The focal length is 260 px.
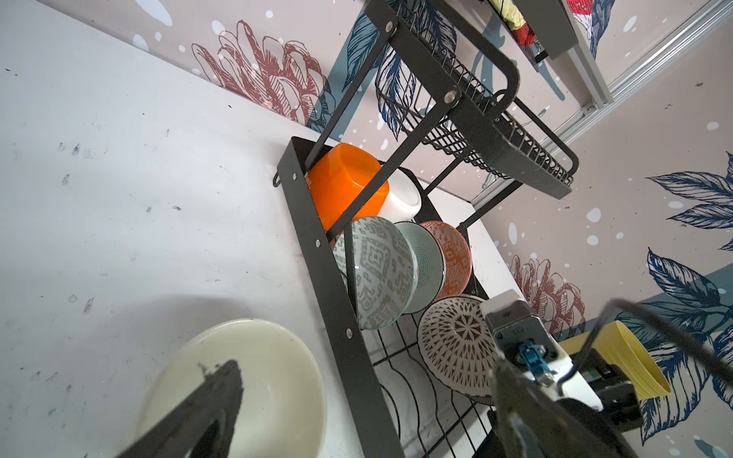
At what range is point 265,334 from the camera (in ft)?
0.651

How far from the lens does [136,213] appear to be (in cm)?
24.9

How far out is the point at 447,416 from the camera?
32.6cm

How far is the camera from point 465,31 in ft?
0.602

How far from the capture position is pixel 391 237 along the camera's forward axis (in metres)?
0.319

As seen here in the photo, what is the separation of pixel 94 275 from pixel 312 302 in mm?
191

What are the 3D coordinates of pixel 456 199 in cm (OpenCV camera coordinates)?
(28.7, -7.3, 81.4)

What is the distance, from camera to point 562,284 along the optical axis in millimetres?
691

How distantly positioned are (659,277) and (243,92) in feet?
3.060

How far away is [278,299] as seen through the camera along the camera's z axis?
11.21 inches

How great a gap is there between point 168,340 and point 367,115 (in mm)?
530

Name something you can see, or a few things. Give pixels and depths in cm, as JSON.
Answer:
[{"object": "rack", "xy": [336, 302], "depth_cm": 25.9}, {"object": "white bowl", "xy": [273, 369], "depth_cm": 21.0}]

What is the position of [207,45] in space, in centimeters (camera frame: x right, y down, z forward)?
(-26.1, -27.5, 42.6)

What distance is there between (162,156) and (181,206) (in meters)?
0.070

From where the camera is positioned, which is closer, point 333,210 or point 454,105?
point 454,105

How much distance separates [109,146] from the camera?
271 mm

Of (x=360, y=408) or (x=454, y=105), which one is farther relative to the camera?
(x=360, y=408)
